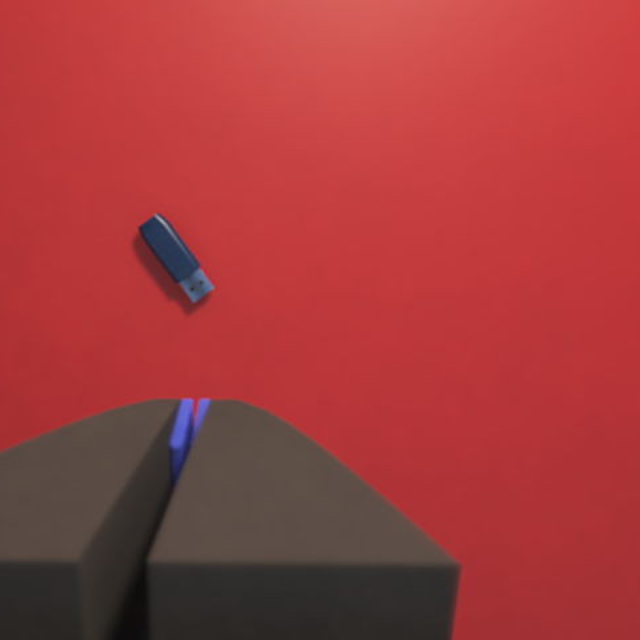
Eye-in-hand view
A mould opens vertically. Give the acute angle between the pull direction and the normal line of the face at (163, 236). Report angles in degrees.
1
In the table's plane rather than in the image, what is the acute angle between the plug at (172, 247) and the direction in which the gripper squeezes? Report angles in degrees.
53
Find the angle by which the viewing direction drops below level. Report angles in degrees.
77
